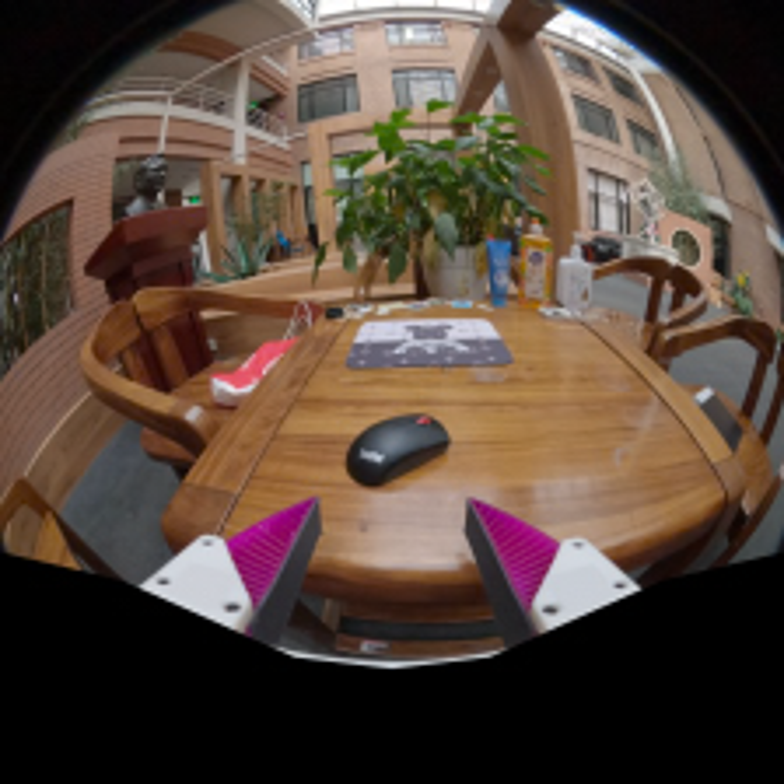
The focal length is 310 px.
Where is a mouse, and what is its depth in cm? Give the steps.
Pixel: (397, 446)
Endpoints: (347, 470), (438, 424)
Apparent size = sqrt((438 - 347)^2 + (470 - 424)^2) = 102 px
Real size ≈ 9.3 cm
Depth = focal length * real size / apparent size = 310 * 9.3 / 102 = 28.3 cm
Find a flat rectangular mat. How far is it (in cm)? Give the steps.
Pixel: (425, 344)
Endpoints: (355, 342), (502, 342)
Apparent size = 502 - 355 = 147 px
Real size ≈ 25.2 cm
Depth = focal length * real size / apparent size = 310 * 25.2 / 147 = 53.1 cm
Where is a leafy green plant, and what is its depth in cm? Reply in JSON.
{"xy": [428, 183], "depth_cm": 91.0}
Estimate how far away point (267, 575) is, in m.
0.083
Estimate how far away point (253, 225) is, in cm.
504.5
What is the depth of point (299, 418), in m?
0.349
